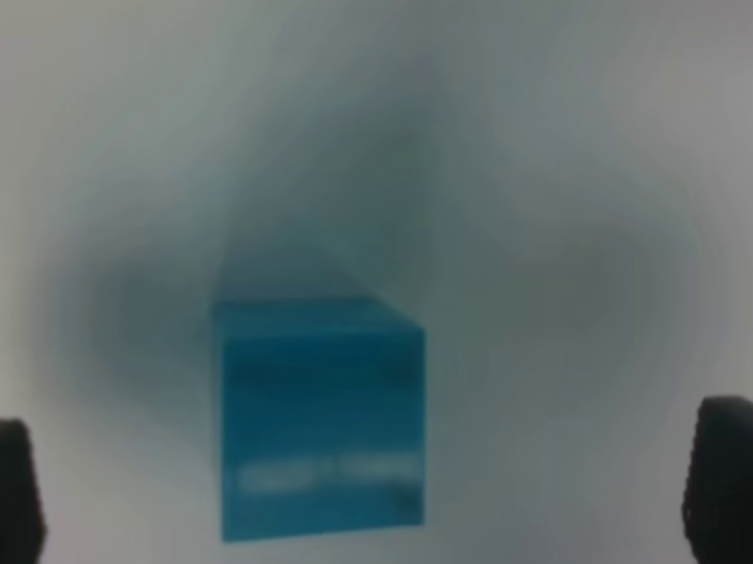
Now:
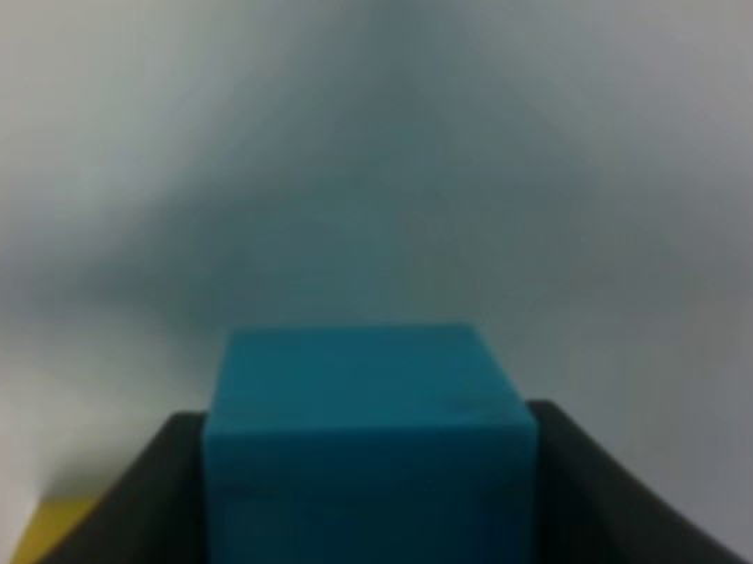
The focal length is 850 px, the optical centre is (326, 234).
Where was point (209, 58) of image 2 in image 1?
out of view
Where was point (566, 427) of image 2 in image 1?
moved
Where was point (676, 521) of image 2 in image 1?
on the gripper
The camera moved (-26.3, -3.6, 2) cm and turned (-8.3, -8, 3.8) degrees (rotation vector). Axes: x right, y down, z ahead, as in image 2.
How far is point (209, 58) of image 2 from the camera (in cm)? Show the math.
Match in image 1: out of view, so can't triangulate
Depth ≈ 14.8 cm
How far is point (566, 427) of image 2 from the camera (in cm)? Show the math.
Match in image 1: it moved, so can't triangulate
Depth ≈ 11.9 cm
